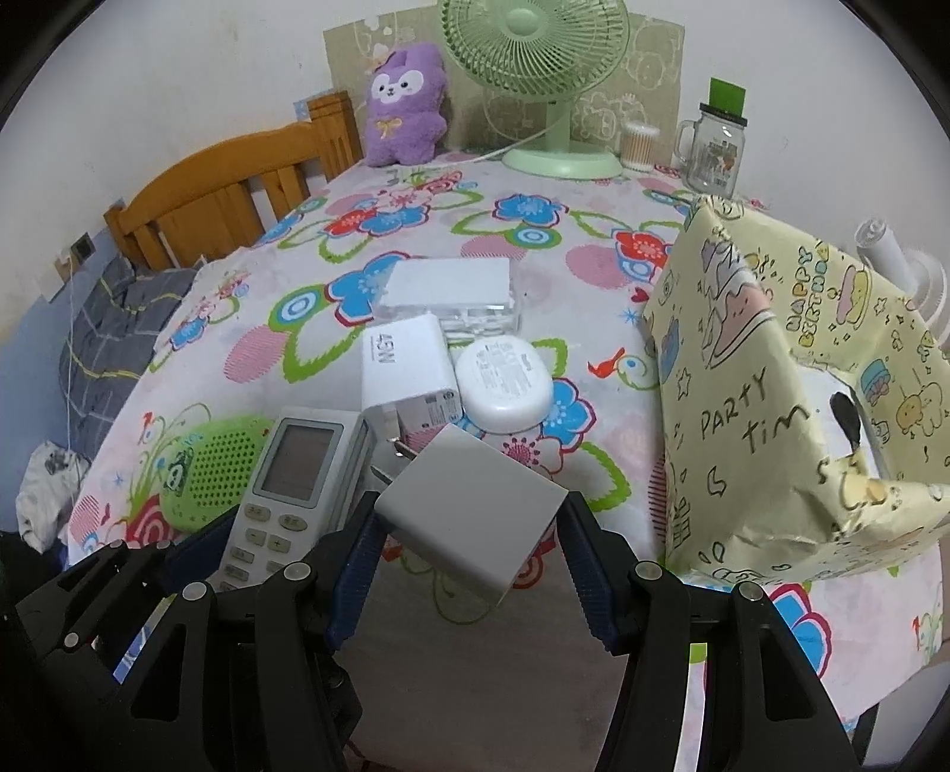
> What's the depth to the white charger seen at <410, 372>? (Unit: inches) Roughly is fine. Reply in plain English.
Measured from the camera, the white charger seen at <410, 372> is 7 inches away.
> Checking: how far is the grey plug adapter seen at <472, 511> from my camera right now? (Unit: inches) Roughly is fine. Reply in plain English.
The grey plug adapter seen at <472, 511> appears at a camera distance of 4 inches.
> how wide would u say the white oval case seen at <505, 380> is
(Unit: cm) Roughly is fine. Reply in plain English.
The width across the white oval case seen at <505, 380> works out to 4 centimetres.
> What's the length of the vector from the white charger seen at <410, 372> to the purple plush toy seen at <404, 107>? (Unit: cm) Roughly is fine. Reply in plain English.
A string stretched from the white charger seen at <410, 372> to the purple plush toy seen at <404, 107> would measure 49 centimetres.
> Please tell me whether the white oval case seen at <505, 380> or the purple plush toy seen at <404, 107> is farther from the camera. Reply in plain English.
Looking at the white oval case seen at <505, 380> and the purple plush toy seen at <404, 107>, the one further back is the purple plush toy.
